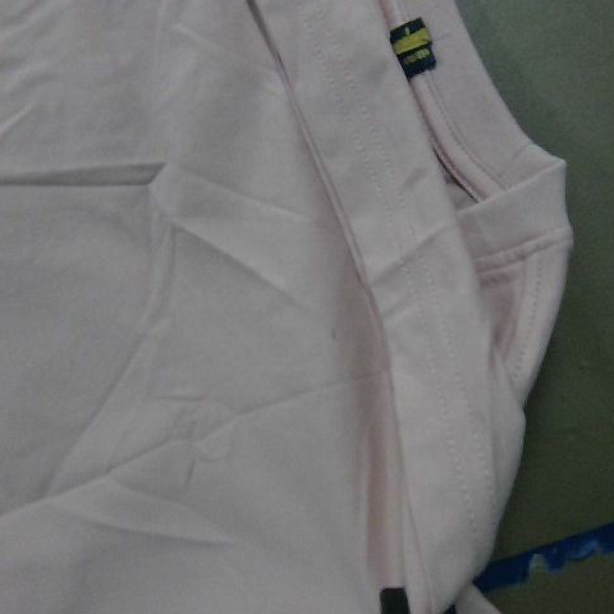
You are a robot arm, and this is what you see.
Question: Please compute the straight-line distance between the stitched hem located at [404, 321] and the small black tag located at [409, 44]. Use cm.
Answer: 9.3

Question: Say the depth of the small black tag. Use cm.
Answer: 19.7

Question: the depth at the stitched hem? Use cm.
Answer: 18.3

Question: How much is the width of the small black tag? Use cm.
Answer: 1.2

